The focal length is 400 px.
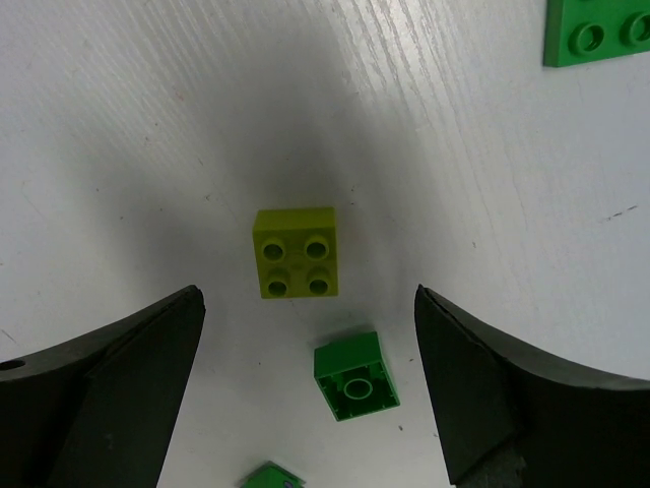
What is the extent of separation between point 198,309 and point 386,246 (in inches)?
3.20

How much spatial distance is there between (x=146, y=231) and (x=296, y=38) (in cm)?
9.8

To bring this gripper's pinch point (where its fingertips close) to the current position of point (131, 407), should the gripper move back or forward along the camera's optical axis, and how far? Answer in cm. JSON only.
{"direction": "back", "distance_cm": 5.6}

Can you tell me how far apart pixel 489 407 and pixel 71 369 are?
0.269 feet

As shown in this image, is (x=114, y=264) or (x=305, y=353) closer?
(x=114, y=264)

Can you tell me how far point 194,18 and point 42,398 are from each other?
0.122 m

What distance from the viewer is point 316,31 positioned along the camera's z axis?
134 mm

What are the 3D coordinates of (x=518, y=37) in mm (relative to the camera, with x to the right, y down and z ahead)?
(66, -73, 135)

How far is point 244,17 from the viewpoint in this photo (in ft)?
0.432

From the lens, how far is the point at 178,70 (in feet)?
0.456

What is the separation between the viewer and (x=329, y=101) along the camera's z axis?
0.144 m

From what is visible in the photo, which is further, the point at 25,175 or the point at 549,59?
the point at 25,175

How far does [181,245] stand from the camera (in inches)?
6.75

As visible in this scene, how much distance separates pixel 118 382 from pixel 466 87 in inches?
5.60

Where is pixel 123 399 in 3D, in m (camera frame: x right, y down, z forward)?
(-0.046, 0.034, 0.090)

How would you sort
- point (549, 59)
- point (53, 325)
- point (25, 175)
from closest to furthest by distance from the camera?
point (549, 59) < point (25, 175) < point (53, 325)

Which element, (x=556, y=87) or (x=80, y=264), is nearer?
(x=556, y=87)

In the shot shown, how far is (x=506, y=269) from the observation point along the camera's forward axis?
0.179 meters

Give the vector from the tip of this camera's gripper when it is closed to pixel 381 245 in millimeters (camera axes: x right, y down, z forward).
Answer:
(31, -19, 23)

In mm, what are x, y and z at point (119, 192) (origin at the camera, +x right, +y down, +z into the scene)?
(-83, -23, 160)

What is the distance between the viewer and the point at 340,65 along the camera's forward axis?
139mm

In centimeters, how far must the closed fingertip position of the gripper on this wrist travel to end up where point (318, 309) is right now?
4.0

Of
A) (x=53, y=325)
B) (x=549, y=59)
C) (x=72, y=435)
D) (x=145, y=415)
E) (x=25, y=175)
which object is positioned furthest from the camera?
(x=53, y=325)

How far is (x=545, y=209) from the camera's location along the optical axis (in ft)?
0.543

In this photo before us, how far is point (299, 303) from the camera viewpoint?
0.186m

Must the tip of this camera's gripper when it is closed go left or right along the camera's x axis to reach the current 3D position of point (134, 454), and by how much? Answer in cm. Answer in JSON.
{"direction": "left", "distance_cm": 4.0}

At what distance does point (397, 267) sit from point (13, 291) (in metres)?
0.176
